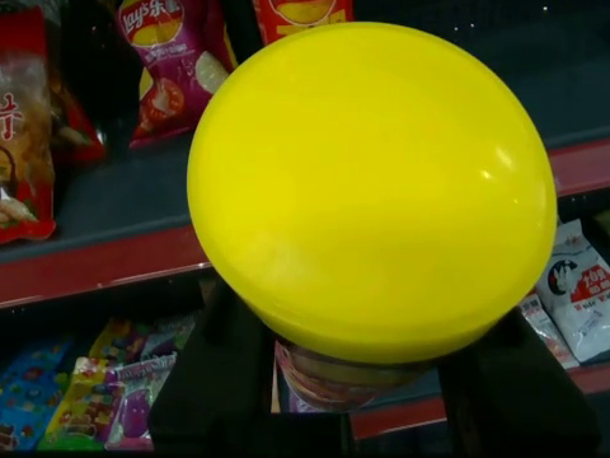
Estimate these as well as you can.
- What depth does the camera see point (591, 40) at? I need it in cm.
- Looks like 46.3 cm.
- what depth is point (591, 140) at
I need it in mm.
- I'd say 308 mm.
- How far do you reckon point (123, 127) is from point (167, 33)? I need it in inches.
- The distance is about 5.8 in.
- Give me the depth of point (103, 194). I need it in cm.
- Its depth is about 41.5 cm.
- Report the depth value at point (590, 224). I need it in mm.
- Around 739 mm.
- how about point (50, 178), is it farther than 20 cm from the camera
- yes
